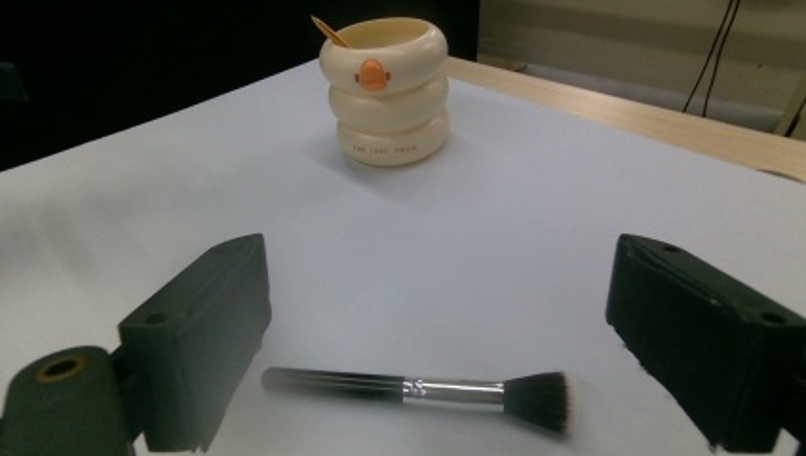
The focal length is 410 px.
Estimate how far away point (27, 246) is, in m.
0.333
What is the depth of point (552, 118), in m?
0.390
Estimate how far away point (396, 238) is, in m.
0.289
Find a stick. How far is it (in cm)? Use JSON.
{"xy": [331, 33], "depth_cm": 31.5}
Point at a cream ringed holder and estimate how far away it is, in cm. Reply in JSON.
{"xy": [386, 90], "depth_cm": 30.4}
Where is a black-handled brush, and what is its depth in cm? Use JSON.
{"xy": [419, 390], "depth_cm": 19.3}
